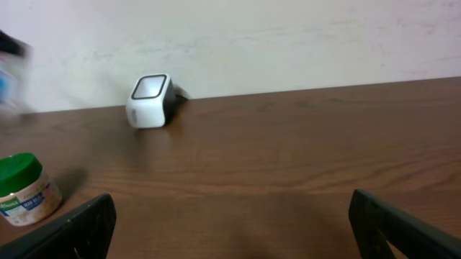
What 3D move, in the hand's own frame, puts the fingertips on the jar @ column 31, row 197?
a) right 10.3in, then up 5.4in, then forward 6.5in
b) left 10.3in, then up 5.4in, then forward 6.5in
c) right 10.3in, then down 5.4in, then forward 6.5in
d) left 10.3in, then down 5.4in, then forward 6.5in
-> d)
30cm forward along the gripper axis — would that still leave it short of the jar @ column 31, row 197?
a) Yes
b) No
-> b)
